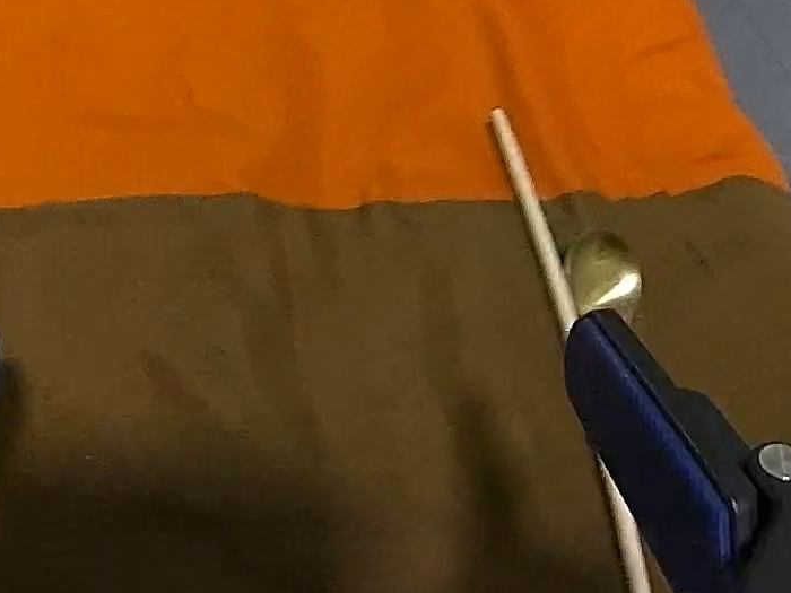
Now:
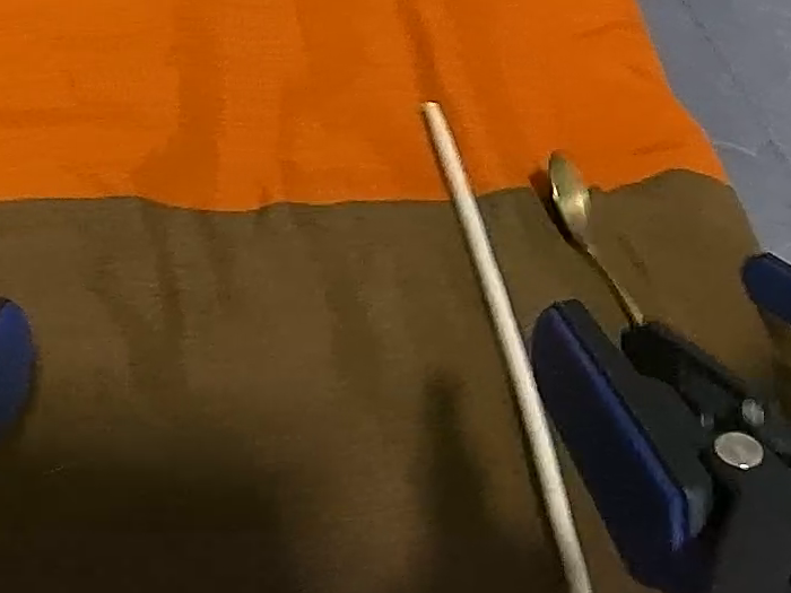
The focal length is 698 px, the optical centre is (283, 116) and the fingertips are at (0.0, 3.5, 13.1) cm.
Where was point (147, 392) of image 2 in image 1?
[257, 371]
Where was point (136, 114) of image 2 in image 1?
[245, 121]
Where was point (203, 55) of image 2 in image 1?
[299, 67]
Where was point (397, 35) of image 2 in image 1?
[477, 49]
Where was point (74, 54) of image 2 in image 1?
[177, 65]
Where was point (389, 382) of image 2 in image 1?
[474, 365]
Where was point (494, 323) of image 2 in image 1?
[558, 319]
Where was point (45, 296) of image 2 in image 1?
[161, 284]
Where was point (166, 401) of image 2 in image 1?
[277, 378]
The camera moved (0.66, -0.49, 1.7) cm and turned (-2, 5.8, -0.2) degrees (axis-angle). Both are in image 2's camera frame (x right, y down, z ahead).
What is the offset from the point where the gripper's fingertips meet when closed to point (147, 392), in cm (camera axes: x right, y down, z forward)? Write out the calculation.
Match in image 1: (257, 371)
Lens distortion: too large to triangulate
Estimated depth ≈ 13.3 cm
Right of the camera ≈ -2.8 cm
Down from the camera ≈ 5.7 cm
From the fingertips = (right, down, depth) − fingertips = (-2.8, 5.7, 13.3) − (0.0, 3.5, 13.1) = (-2.8, 2.2, 0.2) cm
Between the fingers? no
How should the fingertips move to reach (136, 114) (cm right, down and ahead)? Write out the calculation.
Match in image 1: (245, 121)
Lens distortion: small
Corrected for the turn = (245, 121) rotated by (2, -5.8, 0.2) degrees = (173, 96)
Disparity in x = 173 − 136 = 37 px
Pixels from centre = 173 − 283 = -110 px
Depth = (focal length × move right − pixels from centre × move ahead) / disparity = (698 × 0.66 − (-110) × 1.7) / 37 = (460.68 − (-187)) / 37 = 647.68 / 37 = 17.5 cm
Right of the camera = (x − centre x) × depth / focal length = (136 − 283) × 17.5 / 698 = -3.7 cm
Down from the camera = (y − centre y) × depth / focal length = (114 − 116) × 17.5 / 698 = -0.1 cm
From the fingertips = (right, down, depth) − fingertips = (-3.7, -0.1, 17.5) − (0.0, 3.5, 13.1) = (-3.7, -3.6, 4.4) cm
Between the fingers? no
